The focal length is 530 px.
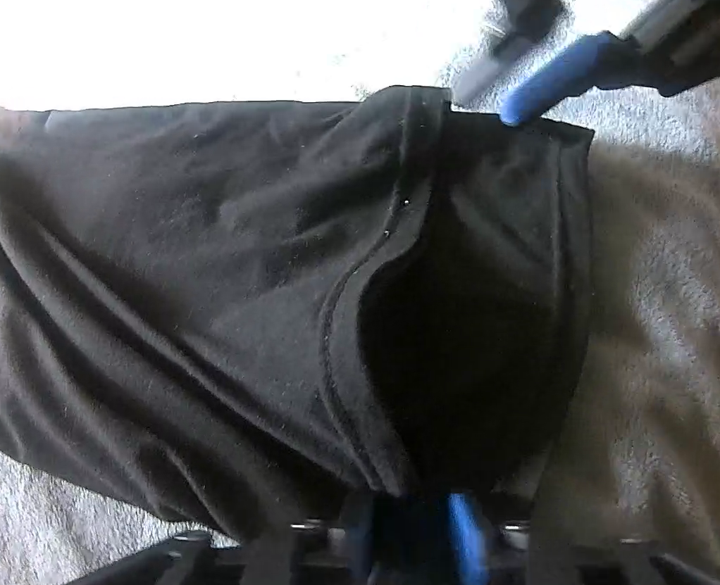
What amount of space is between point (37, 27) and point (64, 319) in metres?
0.404

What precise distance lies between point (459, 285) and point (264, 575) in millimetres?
116

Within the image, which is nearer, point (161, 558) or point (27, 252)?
point (161, 558)

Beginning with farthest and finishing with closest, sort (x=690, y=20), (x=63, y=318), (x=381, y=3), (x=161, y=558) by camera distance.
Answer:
1. (x=381, y=3)
2. (x=63, y=318)
3. (x=690, y=20)
4. (x=161, y=558)

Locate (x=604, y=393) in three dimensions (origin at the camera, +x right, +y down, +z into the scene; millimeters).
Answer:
(81, 32, 158)

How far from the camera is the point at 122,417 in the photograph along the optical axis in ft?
0.550

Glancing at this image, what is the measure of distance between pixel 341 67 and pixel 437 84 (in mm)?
50

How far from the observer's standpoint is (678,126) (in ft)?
0.659

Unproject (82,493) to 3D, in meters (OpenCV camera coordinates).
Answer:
(-0.109, 0.071, 0.171)

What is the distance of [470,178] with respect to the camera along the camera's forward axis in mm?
190

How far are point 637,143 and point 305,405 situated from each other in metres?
0.174

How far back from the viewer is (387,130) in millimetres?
191

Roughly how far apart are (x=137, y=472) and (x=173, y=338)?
0.158 ft

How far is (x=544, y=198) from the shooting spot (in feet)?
0.600

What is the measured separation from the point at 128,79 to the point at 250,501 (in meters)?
0.270

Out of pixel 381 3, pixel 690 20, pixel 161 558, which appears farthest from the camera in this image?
pixel 381 3

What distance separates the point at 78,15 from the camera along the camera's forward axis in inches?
14.77

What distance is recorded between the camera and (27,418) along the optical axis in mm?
179

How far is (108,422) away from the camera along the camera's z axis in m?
0.167

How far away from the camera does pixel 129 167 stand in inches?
8.52

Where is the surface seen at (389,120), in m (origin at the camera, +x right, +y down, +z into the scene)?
(0.010, -0.066, 0.193)

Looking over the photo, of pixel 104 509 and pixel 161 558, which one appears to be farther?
pixel 104 509

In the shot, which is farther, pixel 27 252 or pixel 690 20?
pixel 27 252
